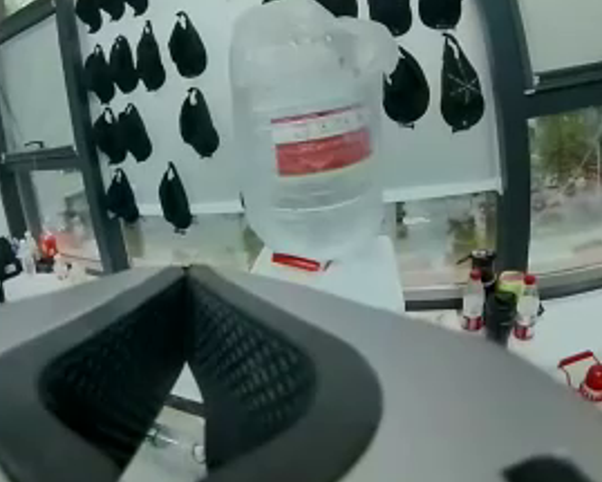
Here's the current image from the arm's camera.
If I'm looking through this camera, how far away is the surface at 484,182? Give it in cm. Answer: roughly 111.1 centimetres
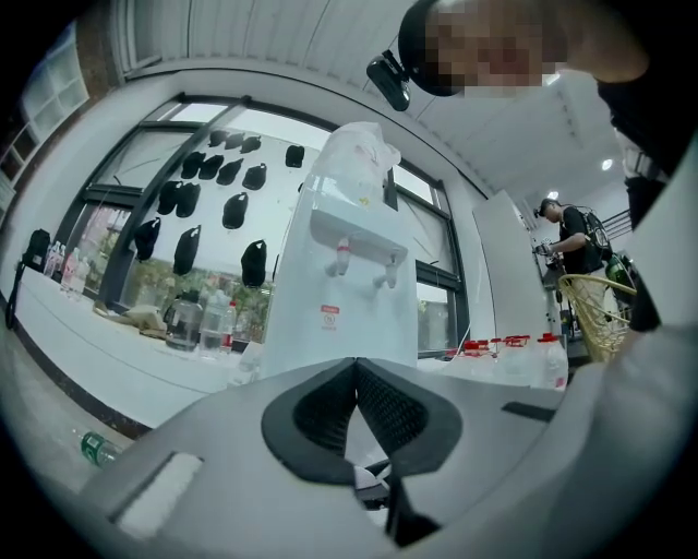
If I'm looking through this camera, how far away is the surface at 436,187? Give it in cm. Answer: roughly 199.0 centimetres
